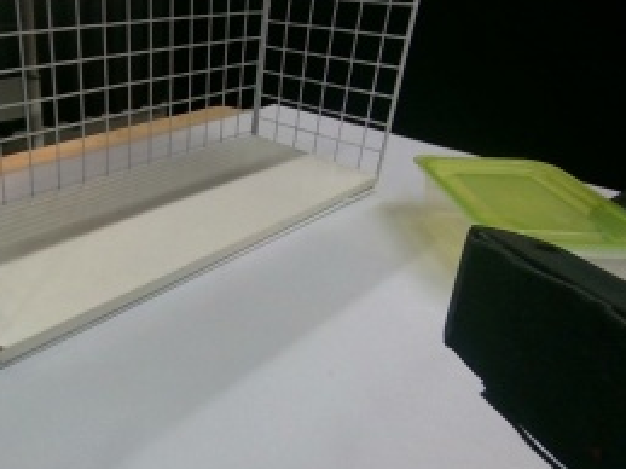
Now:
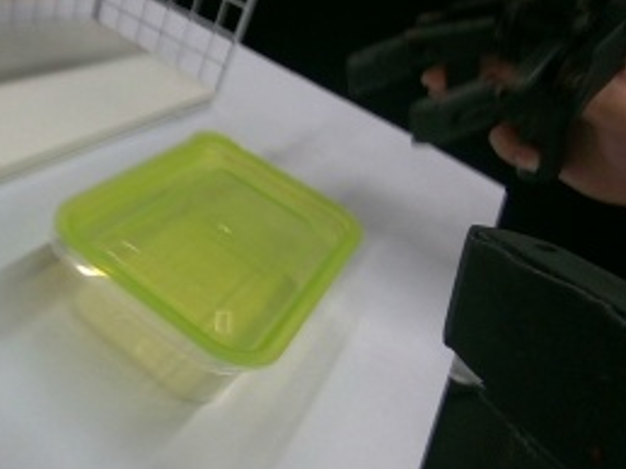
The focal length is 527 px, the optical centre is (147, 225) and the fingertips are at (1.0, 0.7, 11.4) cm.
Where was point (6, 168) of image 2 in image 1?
[207, 257]
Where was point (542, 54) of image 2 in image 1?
out of view
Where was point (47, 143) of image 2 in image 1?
[237, 236]
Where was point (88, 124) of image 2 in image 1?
[267, 217]
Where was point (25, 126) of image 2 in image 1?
[216, 225]
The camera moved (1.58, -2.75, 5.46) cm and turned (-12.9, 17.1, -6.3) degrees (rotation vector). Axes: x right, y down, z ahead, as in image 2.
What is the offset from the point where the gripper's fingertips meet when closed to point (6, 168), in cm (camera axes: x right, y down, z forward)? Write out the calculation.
In image 1: (207, 257)
Lens distortion: small
With the camera's turn undone = (207, 257) rotated by (12.9, -17.1, 6.3) degrees = (50, 134)
Disparity in x = 50 - 6 = 44 px
Pixels from centre = 50 - 147 = -97 px
Depth = (focal length × move right - pixels from centre × move ahead) / disparity = (527 × 1.58 - (-97) × 5.46) / 44 = (832.66 - (-529.62)) / 44 = 1362.28 / 44 = 31.0 cm
Right of the camera = (x - centre x) × depth / focal length = (6 - 147) × 31.0 / 527 = -8.3 cm
Down from the camera = (y - centre y) × depth / focal length = (168 - 225) × 31.0 / 527 = -3.4 cm
Offset = (right, down, depth) - fingertips = (-8.3, -3.4, 31.0) - (1.0, 0.7, 11.4) = (-9.3, -4.1, 19.6) cm
Between the fingers? no
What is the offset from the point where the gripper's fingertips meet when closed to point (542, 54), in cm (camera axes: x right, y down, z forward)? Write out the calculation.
In image 1: out of view, so can't triangulate
Estimated depth ≈ 26.5 cm
Right of the camera ≈ 20.1 cm
Down from the camera ≈ -8.7 cm
Offset = (right, down, depth) - fingertips = (20.1, -8.7, 26.5) - (1.0, 0.7, 11.4) = (19.1, -9.4, 15.1) cm
Between the fingers? no
